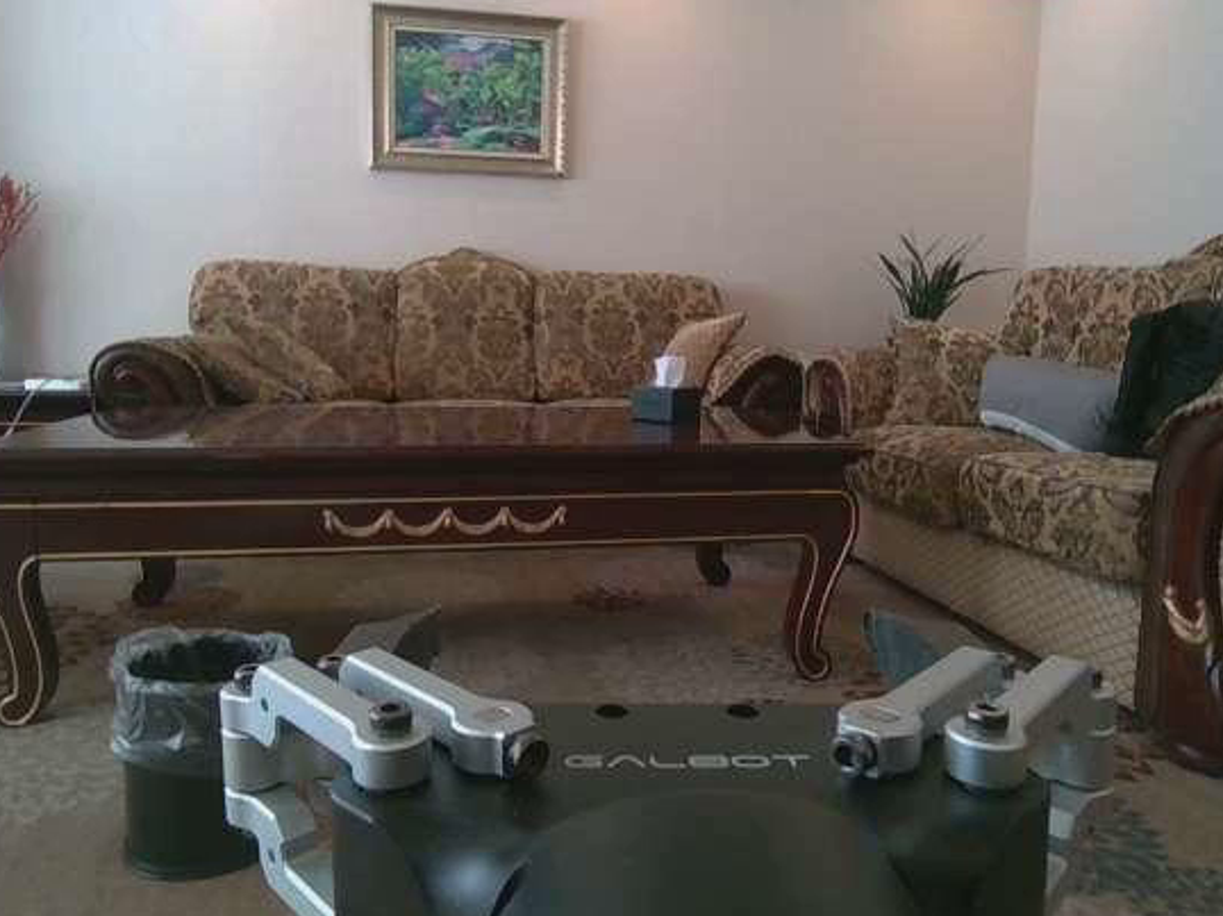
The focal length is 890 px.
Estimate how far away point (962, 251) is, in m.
4.045
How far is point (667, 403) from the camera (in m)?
2.055
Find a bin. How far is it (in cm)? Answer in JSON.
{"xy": [180, 735], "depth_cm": 113.6}
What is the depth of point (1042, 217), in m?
4.009
